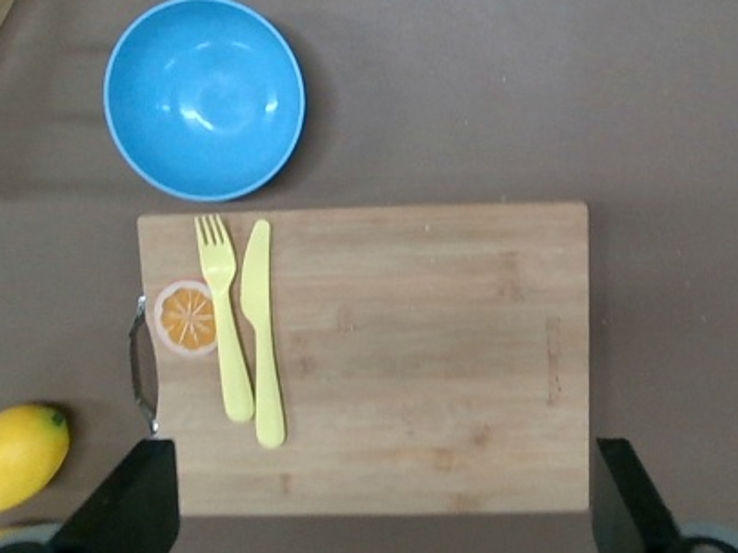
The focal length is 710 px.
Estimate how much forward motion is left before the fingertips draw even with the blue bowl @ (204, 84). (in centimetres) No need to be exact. 35 centimetres
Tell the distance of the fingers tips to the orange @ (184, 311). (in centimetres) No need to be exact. 40 centimetres
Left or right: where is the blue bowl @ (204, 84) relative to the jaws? left
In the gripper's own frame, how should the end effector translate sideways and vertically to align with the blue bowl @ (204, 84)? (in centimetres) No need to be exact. left: 15 centimetres, then up: 11 centimetres
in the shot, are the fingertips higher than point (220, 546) yes
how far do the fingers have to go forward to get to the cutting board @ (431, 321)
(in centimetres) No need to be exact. 35 centimetres
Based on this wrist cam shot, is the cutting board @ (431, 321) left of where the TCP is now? no
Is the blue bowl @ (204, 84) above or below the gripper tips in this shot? above
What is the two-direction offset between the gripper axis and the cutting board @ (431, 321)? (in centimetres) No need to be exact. right: 1 centimetre, down: 7 centimetres
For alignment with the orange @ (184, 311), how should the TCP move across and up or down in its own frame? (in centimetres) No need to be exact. left: 17 centimetres, then down: 6 centimetres
